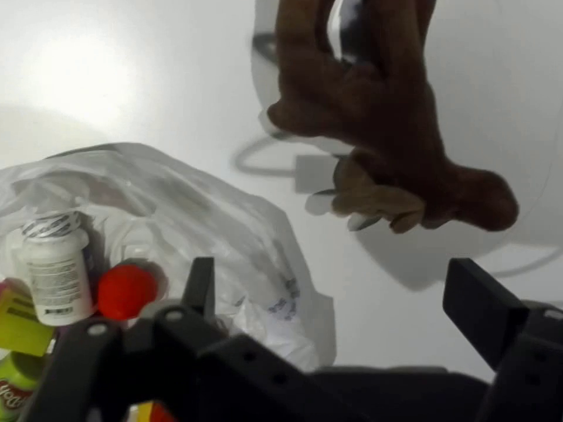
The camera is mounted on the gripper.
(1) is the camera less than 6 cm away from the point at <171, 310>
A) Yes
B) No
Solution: B
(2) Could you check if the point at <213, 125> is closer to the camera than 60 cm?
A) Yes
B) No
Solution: A
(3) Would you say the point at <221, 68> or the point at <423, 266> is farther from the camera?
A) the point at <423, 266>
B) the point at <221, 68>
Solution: A
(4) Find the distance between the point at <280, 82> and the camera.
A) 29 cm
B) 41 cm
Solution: A
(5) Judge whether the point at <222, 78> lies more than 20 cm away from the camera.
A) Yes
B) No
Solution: A
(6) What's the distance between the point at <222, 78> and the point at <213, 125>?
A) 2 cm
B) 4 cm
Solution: B
